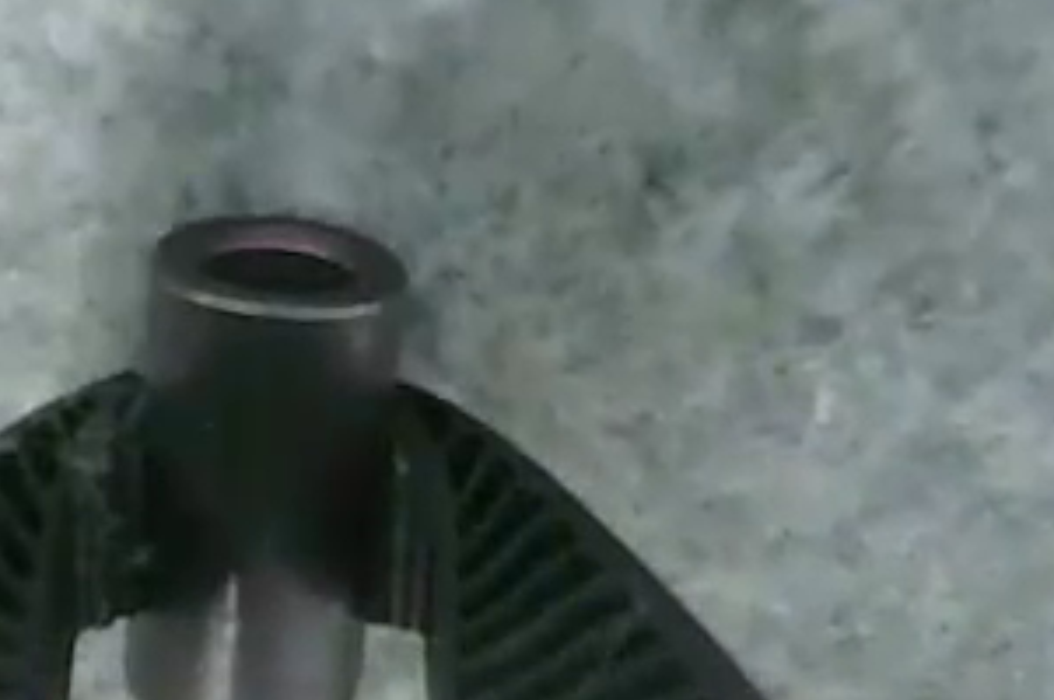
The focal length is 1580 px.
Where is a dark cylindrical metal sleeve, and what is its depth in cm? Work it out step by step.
Position in the image: (267, 425)
Opposite edges: (145, 473), (389, 488)
Span in the image = √((389 - 145)² + (488 - 473)²) = 244 px
Real span ≈ 1.8 cm
Distance from the camera = focal length × real span / span in the image = 1580 × 1.8 / 244 = 11.7 cm
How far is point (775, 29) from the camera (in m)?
0.117
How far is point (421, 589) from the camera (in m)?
0.108
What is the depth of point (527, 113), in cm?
11.9
